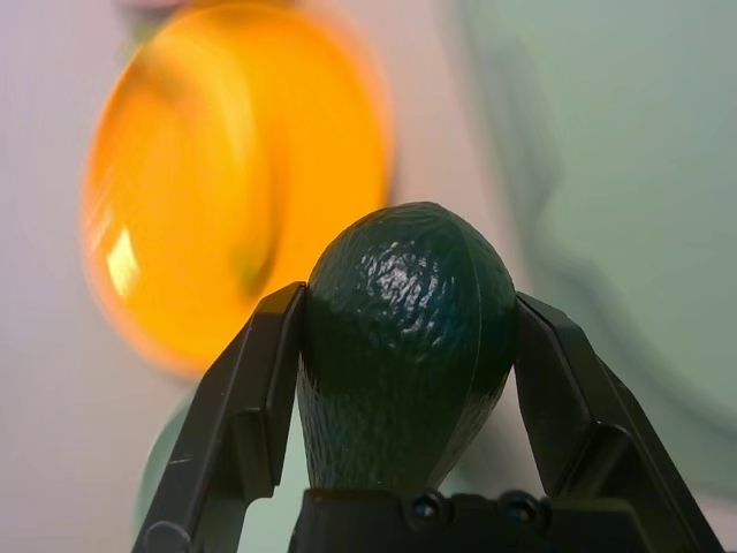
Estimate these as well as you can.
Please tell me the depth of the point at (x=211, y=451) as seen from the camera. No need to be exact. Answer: ~7 centimetres
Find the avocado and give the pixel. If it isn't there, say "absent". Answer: (x=405, y=335)
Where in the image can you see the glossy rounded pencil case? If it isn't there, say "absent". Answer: absent
